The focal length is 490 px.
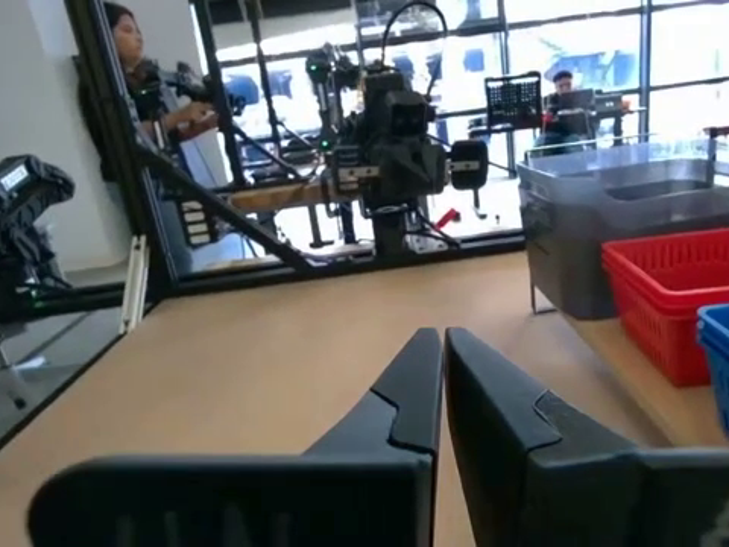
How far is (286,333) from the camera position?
1.918 feet

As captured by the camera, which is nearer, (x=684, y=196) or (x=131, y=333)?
(x=684, y=196)

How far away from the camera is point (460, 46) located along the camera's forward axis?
3.366 meters

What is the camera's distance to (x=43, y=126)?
3175 mm

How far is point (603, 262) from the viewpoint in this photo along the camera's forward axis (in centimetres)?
37.6

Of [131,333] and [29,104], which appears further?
[29,104]

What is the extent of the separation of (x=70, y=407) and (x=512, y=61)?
11.506 feet

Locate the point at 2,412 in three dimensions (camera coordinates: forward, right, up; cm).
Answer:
(51.6, -35.4, -13.7)

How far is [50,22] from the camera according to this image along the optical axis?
122.03 inches

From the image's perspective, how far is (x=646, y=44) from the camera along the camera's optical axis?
3.224m

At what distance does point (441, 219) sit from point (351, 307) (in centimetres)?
23.3

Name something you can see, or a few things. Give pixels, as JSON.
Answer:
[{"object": "person", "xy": [135, 69]}]

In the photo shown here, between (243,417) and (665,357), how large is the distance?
335mm

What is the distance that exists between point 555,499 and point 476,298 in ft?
1.819

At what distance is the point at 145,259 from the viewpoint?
2.412 ft

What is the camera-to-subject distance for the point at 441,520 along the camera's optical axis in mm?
300

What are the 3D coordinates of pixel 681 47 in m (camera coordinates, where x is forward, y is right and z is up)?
(3.203, 2.162, 1.542)
